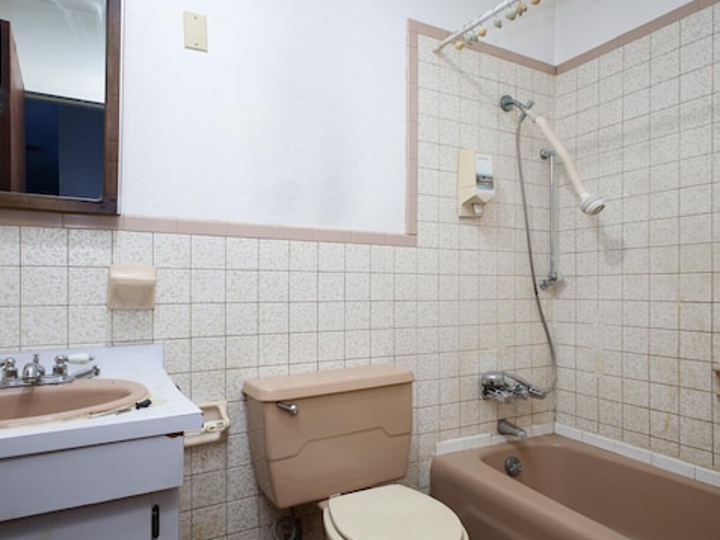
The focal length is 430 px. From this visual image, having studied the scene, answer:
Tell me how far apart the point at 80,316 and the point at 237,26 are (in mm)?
1033

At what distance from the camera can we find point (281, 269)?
1475 mm

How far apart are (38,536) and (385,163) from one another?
1.47 metres

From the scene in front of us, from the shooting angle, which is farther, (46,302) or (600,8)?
(600,8)

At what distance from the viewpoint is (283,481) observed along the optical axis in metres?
1.26

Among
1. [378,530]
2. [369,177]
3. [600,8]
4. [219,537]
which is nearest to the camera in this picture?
[378,530]

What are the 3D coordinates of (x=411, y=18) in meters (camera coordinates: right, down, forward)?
(0.20, -1.00, 1.78)

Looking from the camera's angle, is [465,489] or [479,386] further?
[479,386]

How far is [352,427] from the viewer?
1.37m

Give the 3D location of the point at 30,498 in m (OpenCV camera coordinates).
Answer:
(-0.56, 0.39, 0.70)

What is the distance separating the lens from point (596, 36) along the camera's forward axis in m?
2.02

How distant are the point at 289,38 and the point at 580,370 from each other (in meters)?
1.84

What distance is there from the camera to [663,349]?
170cm

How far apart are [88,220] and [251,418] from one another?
76cm

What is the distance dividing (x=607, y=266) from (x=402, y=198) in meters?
0.96

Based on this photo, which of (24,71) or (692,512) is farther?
(692,512)

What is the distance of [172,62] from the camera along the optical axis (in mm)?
1336

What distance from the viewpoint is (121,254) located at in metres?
1.25

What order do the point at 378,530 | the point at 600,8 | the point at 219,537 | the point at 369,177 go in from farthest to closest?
the point at 600,8
the point at 369,177
the point at 219,537
the point at 378,530

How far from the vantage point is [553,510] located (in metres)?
1.26

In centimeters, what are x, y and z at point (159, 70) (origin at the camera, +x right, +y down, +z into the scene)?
(-61, -60, 132)

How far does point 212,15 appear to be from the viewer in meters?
1.39

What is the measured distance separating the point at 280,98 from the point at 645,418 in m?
1.86
